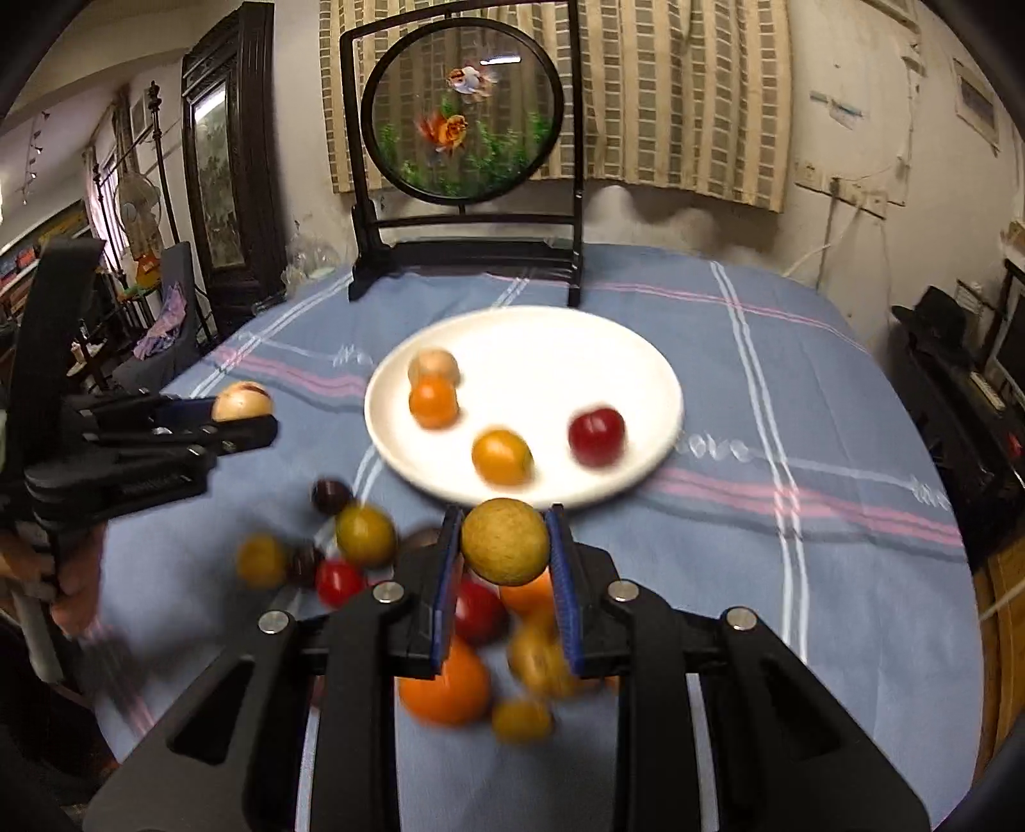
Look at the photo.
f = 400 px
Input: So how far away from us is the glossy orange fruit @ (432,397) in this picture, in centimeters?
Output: 29.9 cm.
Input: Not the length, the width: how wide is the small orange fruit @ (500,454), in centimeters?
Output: 3.9 cm.
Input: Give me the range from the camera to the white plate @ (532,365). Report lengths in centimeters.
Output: 37.4 cm.
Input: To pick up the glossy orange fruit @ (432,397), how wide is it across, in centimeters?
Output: 3.8 cm.
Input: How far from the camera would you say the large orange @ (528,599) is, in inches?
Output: 7.1 in.
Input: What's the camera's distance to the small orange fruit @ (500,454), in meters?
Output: 0.248 m.
